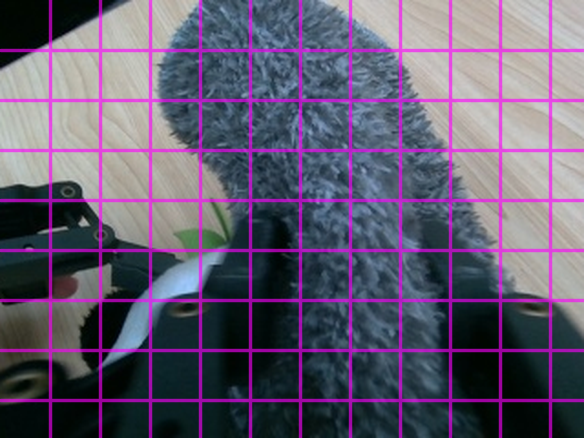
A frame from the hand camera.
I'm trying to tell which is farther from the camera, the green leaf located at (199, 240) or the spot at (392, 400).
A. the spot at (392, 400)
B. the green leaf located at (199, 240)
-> B
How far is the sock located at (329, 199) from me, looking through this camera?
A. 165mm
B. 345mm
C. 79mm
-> C
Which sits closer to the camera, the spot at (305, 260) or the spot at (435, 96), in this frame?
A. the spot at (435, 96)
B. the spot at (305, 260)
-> B
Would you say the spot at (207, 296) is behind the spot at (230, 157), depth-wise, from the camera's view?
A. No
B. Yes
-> A
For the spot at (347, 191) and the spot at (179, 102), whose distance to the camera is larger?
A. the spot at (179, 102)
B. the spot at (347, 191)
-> A
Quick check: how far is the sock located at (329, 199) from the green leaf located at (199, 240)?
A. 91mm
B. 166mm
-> B
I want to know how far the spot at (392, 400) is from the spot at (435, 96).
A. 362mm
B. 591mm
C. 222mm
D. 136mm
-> C
